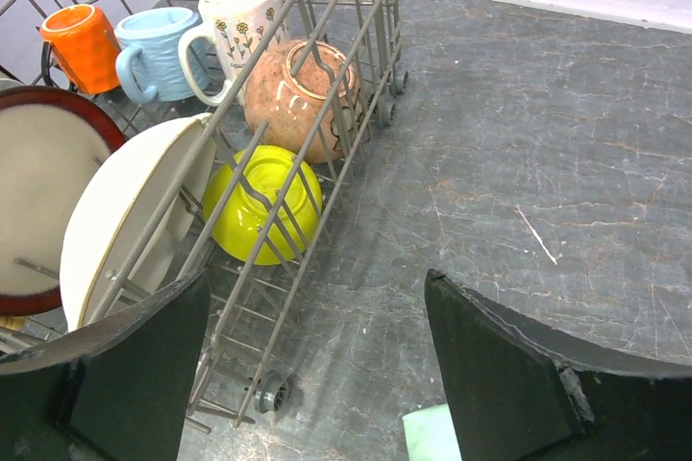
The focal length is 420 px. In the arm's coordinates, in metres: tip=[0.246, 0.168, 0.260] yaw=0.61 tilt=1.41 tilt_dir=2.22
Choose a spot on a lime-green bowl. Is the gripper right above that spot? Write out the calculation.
Lime-green bowl: pixel (242, 220)
Going straight down, the gripper lands at: (380, 390)
Error right in the picture ≈ -0.098 m
Error up in the picture ≈ 0.122 m
Picture right, in the arm's axes = (cos(yaw), sin(yaw)) = (cos(0.61), sin(0.61)) = (0.820, 0.573)
Picture up, in the arm's axes = (-sin(yaw), cos(yaw)) = (-0.573, 0.820)
Move = error right · picture right + error up · picture up = -0.098 · (0.820, 0.573) + 0.122 · (-0.573, 0.820) = (-0.150, 0.044) m
Target = tip + move = (0.246, 0.168) + (-0.150, 0.044) = (0.096, 0.212) m
Length of the move = √((-0.150)² + 0.044²) = 0.156 m
Lined up (within 0.02 m)? 0.156 ≥ 0.02, so no
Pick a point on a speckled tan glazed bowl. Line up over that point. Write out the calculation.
Speckled tan glazed bowl: pixel (284, 98)
Going straight down, the gripper lands at: (380, 390)
Error right in the picture ≈ -0.059 m
Error up in the picture ≈ 0.234 m
Picture right, in the arm's axes = (cos(yaw), sin(yaw)) = (cos(0.61), sin(0.61)) = (0.820, 0.573)
Picture up, in the arm's axes = (-sin(yaw), cos(yaw)) = (-0.573, 0.820)
Move = error right · picture right + error up · picture up = -0.059 · (0.820, 0.573) + 0.234 · (-0.573, 0.820) = (-0.182, 0.158) m
Target = tip + move = (0.246, 0.168) + (-0.182, 0.158) = (0.064, 0.326) m
Length of the move = √((-0.182)² + 0.158²) = 0.241 m
Lined up already (within 0.02 m)? 0.241 ≥ 0.02, so no
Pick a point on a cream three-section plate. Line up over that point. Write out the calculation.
Cream three-section plate: pixel (123, 194)
Going straight down, the gripper lands at: (380, 390)
Error right in the picture ≈ -0.120 m
Error up in the picture ≈ 0.074 m
Picture right, in the arm's axes = (cos(yaw), sin(yaw)) = (cos(0.61), sin(0.61)) = (0.820, 0.573)
Picture up, in the arm's axes = (-sin(yaw), cos(yaw)) = (-0.573, 0.820)
Move = error right · picture right + error up · picture up = -0.120 · (0.820, 0.573) + 0.074 · (-0.573, 0.820) = (-0.141, -0.008) m
Target = tip + move = (0.246, 0.168) + (-0.141, -0.008) = (0.105, 0.160) m
Length of the move = √((-0.141)² + (-0.008)²) = 0.141 m
Lined up already (within 0.02 m)? 0.141 ≥ 0.02, so no
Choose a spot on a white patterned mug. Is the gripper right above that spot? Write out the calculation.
White patterned mug: pixel (231, 28)
Going straight down, the gripper lands at: (380, 390)
Error right in the picture ≈ -0.114 m
Error up in the picture ≈ 0.325 m
Picture right, in the arm's axes = (cos(yaw), sin(yaw)) = (cos(0.61), sin(0.61)) = (0.820, 0.573)
Picture up, in the arm's axes = (-sin(yaw), cos(yaw)) = (-0.573, 0.820)
Move = error right · picture right + error up · picture up = -0.114 · (0.820, 0.573) + 0.325 · (-0.573, 0.820) = (-0.280, 0.201) m
Target = tip + move = (0.246, 0.168) + (-0.280, 0.201) = (-0.034, 0.369) m
Length of the move = √((-0.280)² + 0.201²) = 0.345 m
Lined up (within 0.02 m)? 0.345 ≥ 0.02, so no
